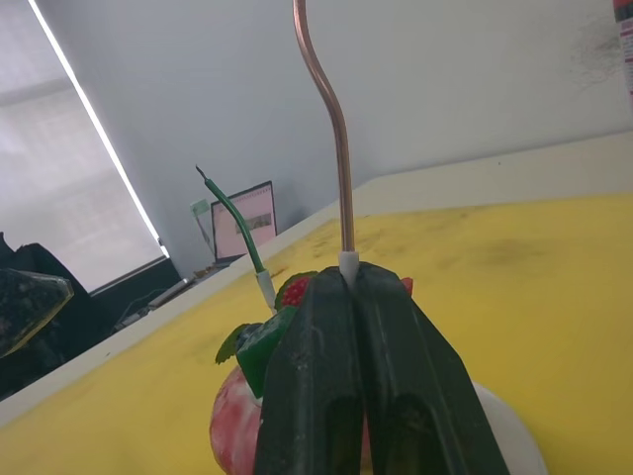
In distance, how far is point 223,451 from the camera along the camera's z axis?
0.112m

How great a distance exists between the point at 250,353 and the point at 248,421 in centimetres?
2.3

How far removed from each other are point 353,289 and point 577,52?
57.9 cm

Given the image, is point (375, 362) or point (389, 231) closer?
point (375, 362)

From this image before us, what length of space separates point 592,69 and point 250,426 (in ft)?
1.954

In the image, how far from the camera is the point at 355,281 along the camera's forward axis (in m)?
0.087

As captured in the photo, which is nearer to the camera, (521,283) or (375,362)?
(375,362)

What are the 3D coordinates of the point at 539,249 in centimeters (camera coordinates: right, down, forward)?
(15.7, 0.7, 26.9)

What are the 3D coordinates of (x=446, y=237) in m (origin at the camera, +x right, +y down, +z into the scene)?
(0.120, -0.001, 0.356)

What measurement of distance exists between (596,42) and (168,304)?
0.679 m

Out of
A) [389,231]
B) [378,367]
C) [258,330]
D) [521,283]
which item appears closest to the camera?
[378,367]

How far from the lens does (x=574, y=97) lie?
1.685ft

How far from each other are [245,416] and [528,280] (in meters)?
0.202

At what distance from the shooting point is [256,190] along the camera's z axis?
112.5 cm

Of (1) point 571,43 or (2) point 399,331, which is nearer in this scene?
(2) point 399,331

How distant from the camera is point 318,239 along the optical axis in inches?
19.89

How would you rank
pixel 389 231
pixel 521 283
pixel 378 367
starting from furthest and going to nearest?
pixel 389 231
pixel 521 283
pixel 378 367

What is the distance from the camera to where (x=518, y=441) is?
0.137 meters

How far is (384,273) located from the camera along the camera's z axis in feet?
0.283

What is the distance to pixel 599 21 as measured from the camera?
1.502ft

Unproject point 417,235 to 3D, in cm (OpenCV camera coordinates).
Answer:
(10.1, -0.4, 38.9)

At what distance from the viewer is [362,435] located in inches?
2.45
